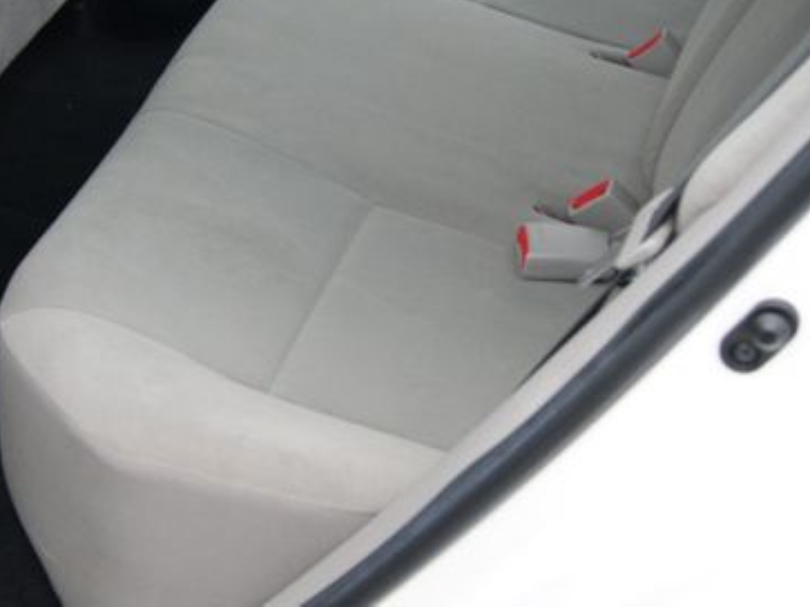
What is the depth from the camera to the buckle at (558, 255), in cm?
177.0
